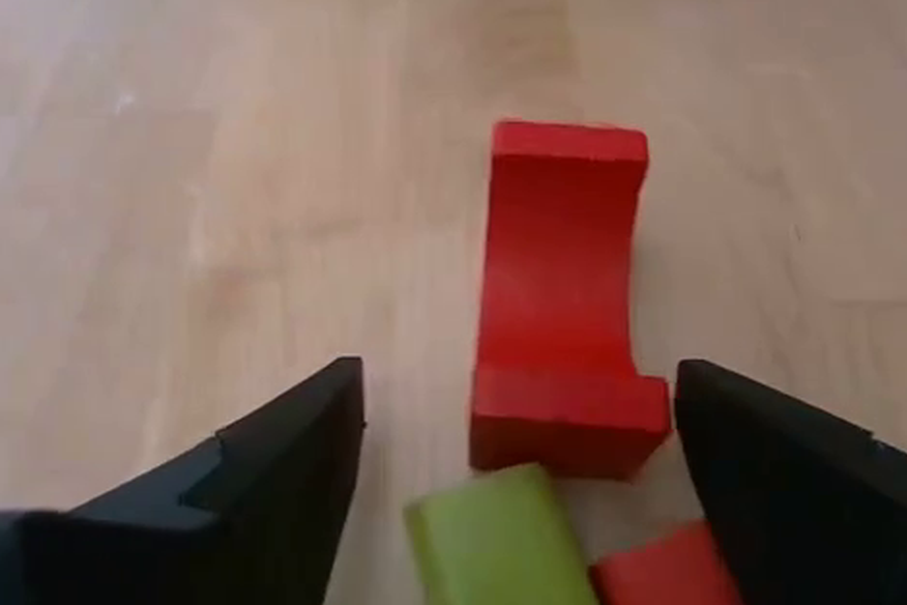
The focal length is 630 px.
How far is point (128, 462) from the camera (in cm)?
11.7
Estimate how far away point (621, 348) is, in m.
0.115
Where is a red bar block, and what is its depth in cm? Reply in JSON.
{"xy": [569, 414], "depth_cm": 9.7}
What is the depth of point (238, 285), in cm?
13.7
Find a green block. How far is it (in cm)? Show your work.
Pixel: (496, 551)
Edge pixels: (424, 585), (574, 542)
Size in the image = sqrt((574 - 424)**2 + (585 - 542)**2) = 156 px
Physical size ~ 2.5 cm
Depth = focal length * physical size / size in the image = 630 * 2.5 / 156 = 10.1 cm
